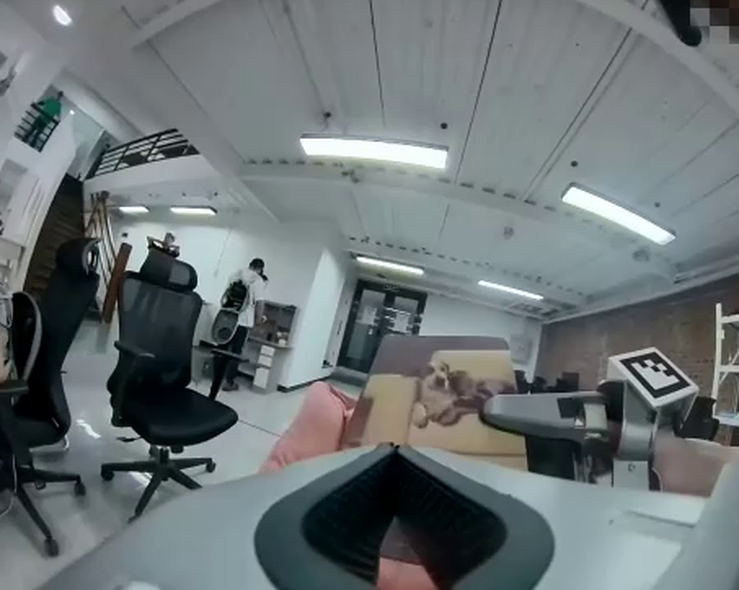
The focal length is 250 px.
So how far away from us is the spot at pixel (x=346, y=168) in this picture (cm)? 252 cm.
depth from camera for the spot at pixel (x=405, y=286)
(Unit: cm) 536 cm.
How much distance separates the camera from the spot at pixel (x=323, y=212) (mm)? 4015 mm.
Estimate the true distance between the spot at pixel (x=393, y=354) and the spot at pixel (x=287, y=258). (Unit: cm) 403 cm.
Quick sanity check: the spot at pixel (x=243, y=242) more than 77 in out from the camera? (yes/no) Yes.
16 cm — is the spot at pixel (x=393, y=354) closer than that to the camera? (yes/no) No.
